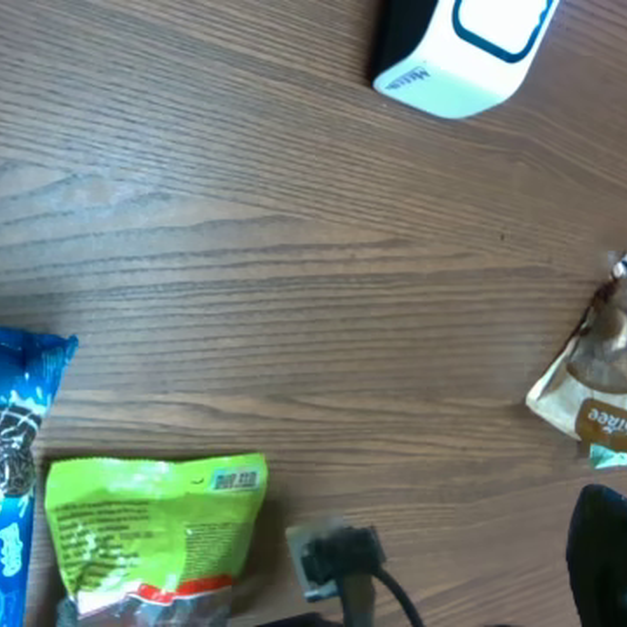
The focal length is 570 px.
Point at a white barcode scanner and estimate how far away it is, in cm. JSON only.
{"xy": [458, 44], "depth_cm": 34.0}
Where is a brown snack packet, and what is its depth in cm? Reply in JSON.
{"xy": [617, 392], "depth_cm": 48.3}
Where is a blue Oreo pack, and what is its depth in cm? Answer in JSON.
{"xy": [13, 359], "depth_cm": 27.3}
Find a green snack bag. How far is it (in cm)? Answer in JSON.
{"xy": [148, 519], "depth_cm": 32.6}
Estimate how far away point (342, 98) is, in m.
0.379
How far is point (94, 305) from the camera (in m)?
0.318
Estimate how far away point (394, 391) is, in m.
0.432
